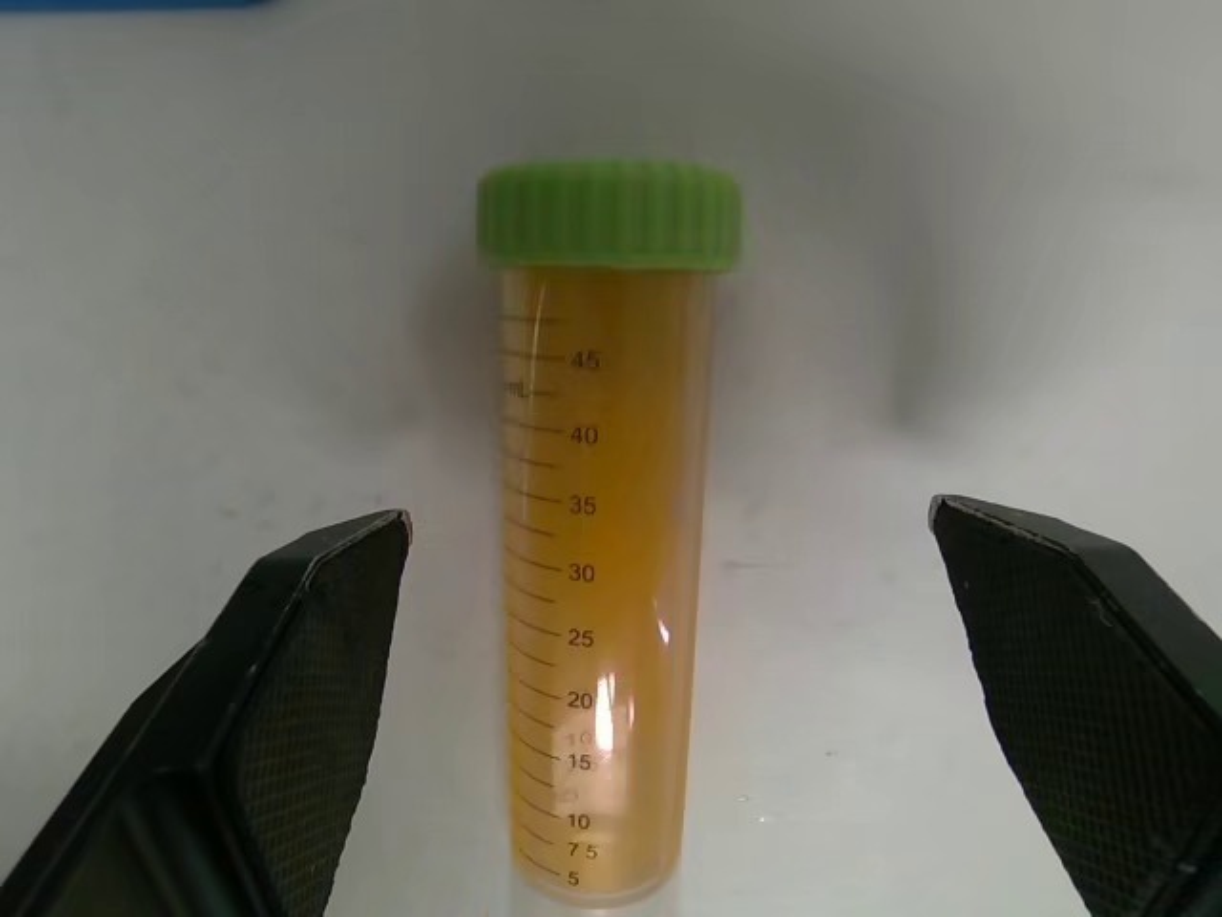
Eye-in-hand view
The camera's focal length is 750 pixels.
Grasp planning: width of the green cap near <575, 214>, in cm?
1.2 cm

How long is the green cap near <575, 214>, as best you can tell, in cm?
3.3 cm

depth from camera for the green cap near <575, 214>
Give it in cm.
8.8 cm

